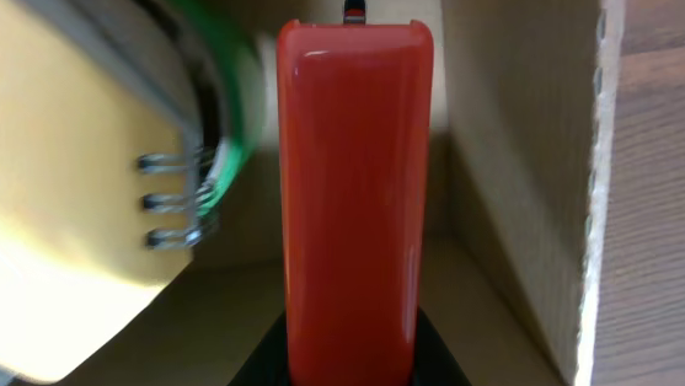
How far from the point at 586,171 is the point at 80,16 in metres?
0.107

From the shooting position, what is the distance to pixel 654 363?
0.754ft

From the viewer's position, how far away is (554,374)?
10.6 cm

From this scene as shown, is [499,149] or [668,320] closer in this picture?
[499,149]

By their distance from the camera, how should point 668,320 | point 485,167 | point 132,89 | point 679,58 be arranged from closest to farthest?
point 132,89 → point 485,167 → point 679,58 → point 668,320

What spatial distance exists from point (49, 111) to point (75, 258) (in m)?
0.033

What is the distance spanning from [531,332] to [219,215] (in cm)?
13.5

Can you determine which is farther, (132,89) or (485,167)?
(485,167)

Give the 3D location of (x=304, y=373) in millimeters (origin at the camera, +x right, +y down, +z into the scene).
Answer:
(-6, 28, 63)

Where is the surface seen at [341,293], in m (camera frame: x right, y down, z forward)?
(0.000, 0.015, 0.059)

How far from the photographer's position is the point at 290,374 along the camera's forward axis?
2.57 inches

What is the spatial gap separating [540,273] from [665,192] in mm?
136

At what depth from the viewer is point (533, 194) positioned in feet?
0.343

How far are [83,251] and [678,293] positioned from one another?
10.77 inches

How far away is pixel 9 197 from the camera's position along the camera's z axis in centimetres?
8.0

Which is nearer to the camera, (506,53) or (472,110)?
(506,53)

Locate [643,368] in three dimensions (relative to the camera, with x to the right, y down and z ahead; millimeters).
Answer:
(176, 103, 231)

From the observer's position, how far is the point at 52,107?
0.078m

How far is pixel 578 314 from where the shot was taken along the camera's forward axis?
0.302 ft

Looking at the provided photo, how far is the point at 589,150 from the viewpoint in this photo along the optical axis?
77 mm

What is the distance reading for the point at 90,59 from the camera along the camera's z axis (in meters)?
0.079

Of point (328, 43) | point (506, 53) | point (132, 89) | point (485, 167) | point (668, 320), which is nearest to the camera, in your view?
point (328, 43)

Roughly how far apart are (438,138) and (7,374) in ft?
0.538
